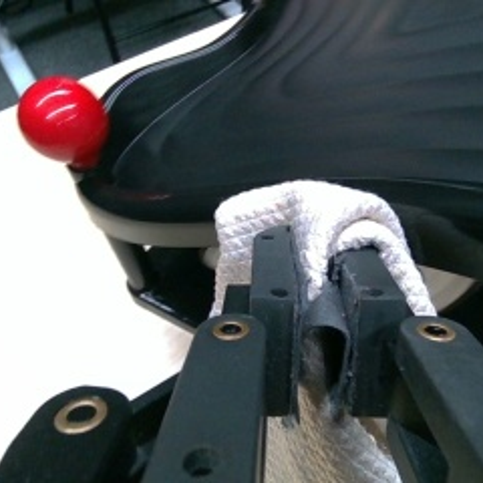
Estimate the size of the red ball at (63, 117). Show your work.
Physical span ≈ 2.9 cm
Edge pixels: (47, 156), (79, 84)
Apparent span = √((79 - 47)² + (156 - 84)²) = 79 px
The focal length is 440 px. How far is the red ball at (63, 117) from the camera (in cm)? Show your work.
Distance from the camera = focal length × physical span / apparent span = 440 × 2.9 / 79 = 16.2 cm
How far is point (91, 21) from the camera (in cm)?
154.7
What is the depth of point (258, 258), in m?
0.092
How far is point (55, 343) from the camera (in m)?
0.258
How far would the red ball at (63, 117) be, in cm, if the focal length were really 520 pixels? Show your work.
Distance from the camera = focal length × physical span / apparent span = 520 × 2.9 / 79 = 19.1 cm
